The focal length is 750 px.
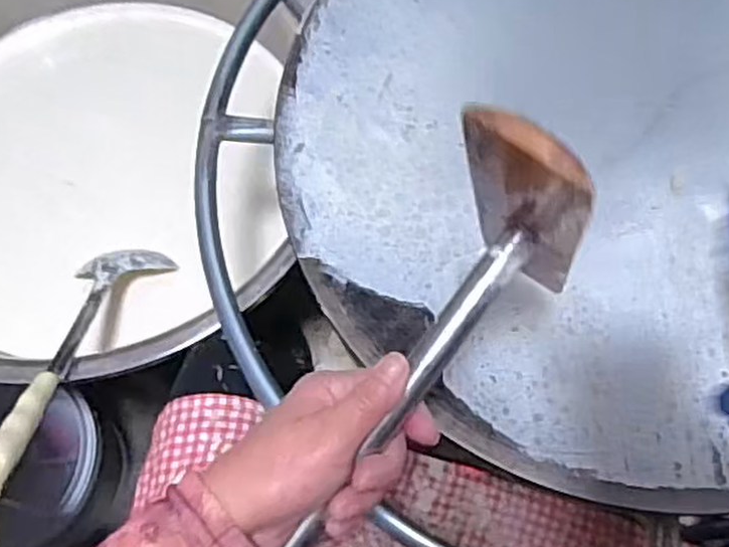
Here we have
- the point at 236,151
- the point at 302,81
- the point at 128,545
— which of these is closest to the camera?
the point at 128,545

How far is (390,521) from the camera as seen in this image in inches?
20.39

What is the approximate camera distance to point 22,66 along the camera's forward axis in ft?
3.038

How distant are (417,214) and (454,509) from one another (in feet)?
0.882

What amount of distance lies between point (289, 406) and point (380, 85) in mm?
331

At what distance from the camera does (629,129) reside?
22.75 inches

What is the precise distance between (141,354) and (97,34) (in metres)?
0.435

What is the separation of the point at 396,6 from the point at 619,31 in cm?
18.8

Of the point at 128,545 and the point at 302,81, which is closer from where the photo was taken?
the point at 128,545

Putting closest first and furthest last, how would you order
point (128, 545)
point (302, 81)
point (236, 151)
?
point (128, 545) → point (302, 81) → point (236, 151)

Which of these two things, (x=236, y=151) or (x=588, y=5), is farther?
(x=236, y=151)

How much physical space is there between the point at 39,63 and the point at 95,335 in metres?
0.346

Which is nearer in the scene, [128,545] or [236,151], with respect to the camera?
[128,545]

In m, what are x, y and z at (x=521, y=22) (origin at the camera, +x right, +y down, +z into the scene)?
(0.133, -0.209, 0.619)

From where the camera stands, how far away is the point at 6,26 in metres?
0.929

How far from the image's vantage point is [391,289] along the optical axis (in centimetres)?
53.3

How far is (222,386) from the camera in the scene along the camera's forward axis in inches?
23.92

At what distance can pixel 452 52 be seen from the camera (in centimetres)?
60.8

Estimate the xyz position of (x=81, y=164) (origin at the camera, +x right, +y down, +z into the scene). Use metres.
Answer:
(-0.325, -0.126, 0.917)

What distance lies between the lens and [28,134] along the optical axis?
0.906m

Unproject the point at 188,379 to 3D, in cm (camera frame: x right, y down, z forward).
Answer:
(-14.3, 8.9, 63.9)

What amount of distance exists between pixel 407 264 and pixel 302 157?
0.119 meters

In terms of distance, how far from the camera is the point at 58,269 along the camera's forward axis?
877 mm
